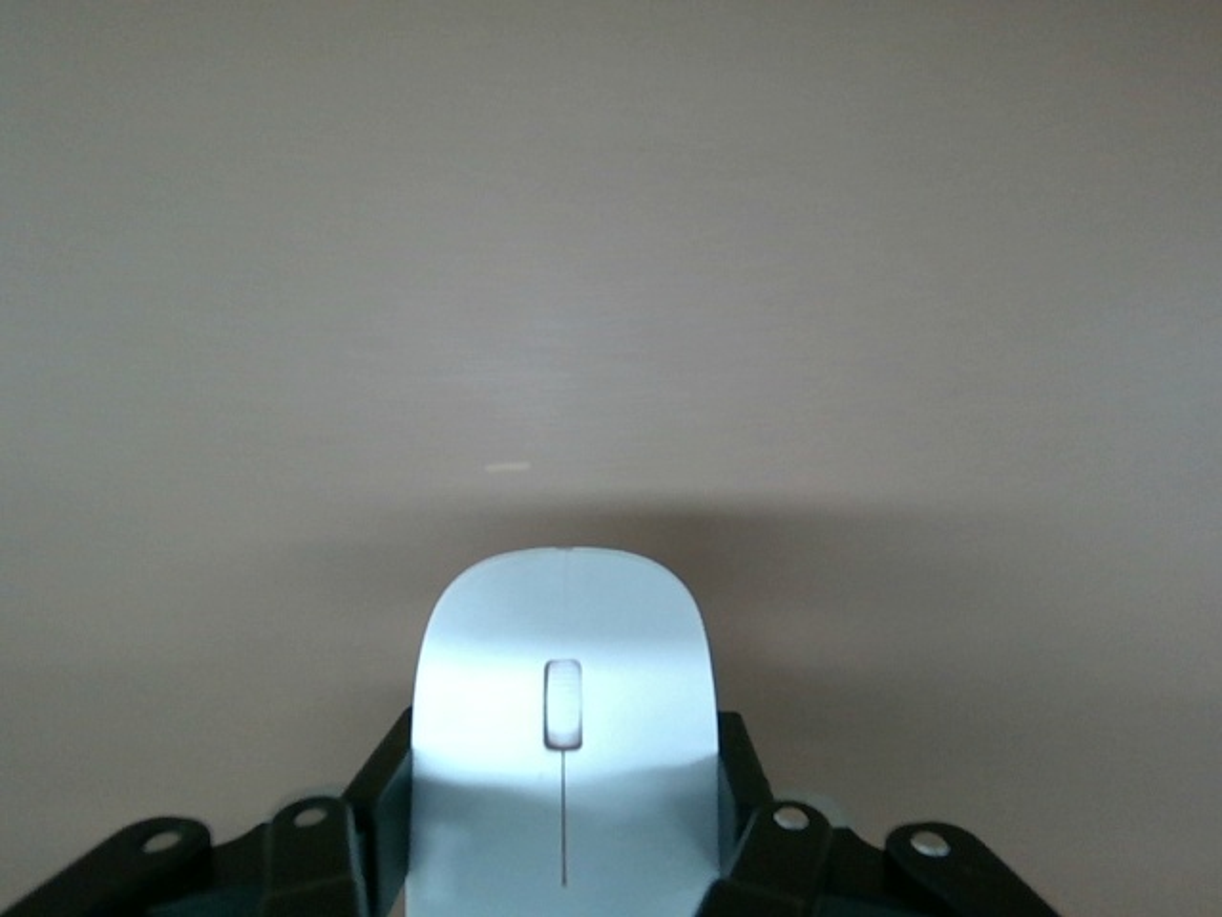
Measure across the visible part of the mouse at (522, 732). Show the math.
Physical size ≈ 5.8 cm
Edge pixels: (413, 732), (716, 732)
Size in the image = 716 - 413 = 303 px
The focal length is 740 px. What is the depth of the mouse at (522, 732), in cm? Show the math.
Depth = focal length * physical size / size in the image = 740 * 5.8 / 303 = 14.2 cm
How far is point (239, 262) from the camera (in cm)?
22.9
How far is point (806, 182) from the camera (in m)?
0.227
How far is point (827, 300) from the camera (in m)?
0.229
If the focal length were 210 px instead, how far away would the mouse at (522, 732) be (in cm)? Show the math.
Depth = focal length * physical size / size in the image = 210 * 5.8 / 303 = 4.0 cm
